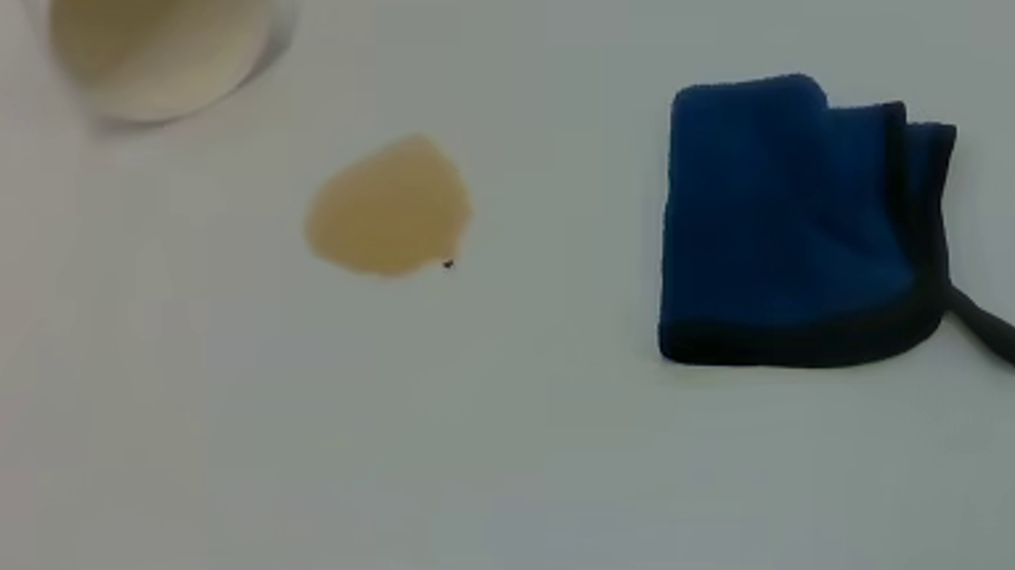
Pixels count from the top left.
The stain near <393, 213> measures 2.4 inches across.
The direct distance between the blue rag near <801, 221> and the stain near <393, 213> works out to 6.1 inches.
